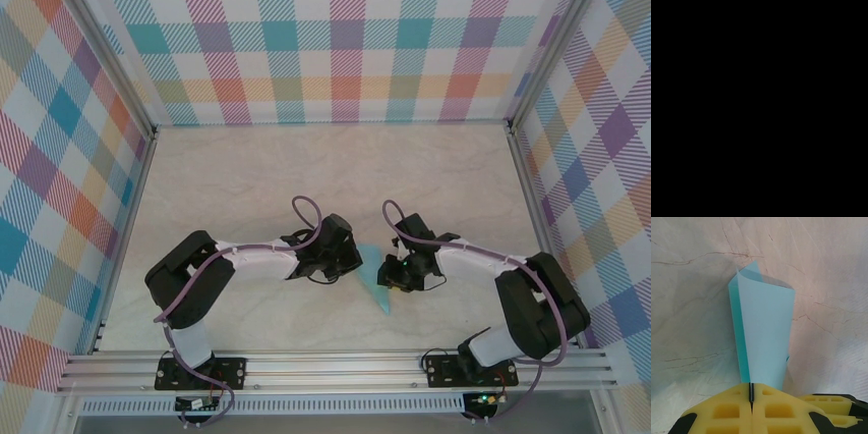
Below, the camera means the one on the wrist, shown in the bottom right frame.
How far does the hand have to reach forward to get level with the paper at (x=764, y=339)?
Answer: 0.044 m forward.
